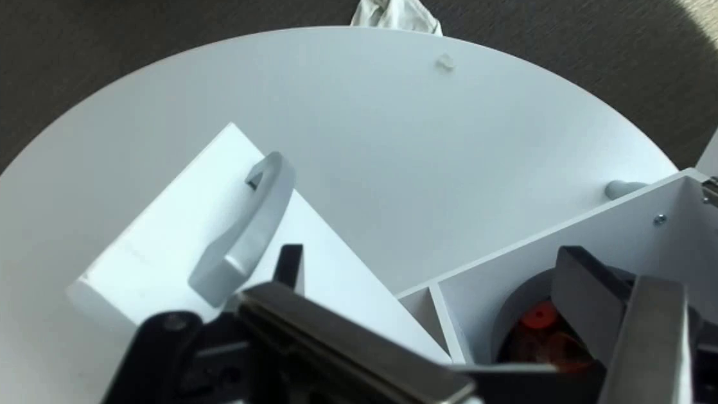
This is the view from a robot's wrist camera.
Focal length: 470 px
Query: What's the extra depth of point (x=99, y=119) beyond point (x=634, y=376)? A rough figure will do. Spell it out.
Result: Three hundred seventy-nine millimetres
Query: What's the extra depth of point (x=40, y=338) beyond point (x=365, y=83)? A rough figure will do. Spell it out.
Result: One hundred seven millimetres
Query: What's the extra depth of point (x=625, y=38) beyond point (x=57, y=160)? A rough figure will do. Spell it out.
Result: Seven hundred eighty-two millimetres
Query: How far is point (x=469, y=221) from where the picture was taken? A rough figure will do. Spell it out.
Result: Five hundred twenty-five millimetres
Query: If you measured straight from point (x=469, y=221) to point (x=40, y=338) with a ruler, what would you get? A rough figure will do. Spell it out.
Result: Five hundred thirty-nine millimetres
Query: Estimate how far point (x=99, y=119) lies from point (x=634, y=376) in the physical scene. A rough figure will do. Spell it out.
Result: Five hundred three millimetres
